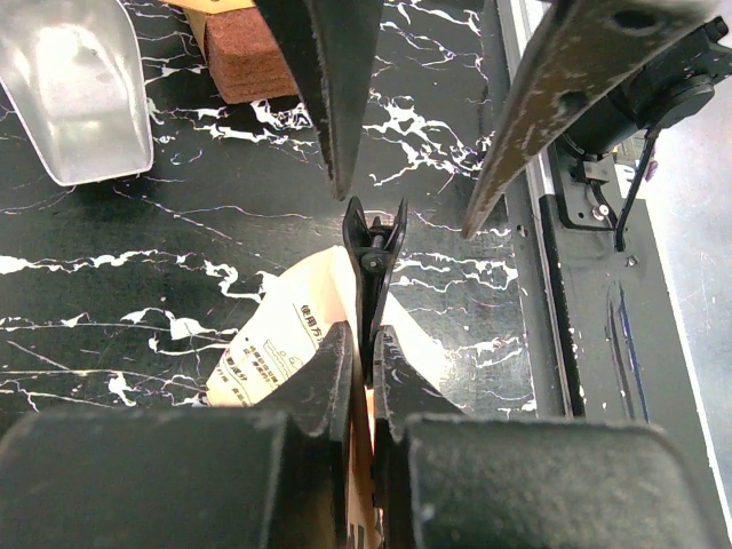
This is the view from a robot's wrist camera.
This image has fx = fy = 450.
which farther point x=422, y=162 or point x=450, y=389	Point x=422, y=162
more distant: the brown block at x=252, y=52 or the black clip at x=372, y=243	The brown block
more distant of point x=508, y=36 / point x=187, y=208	Point x=508, y=36
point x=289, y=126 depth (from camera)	13.5 inches
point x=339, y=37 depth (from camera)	4.9 inches
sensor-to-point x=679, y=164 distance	18.6 inches
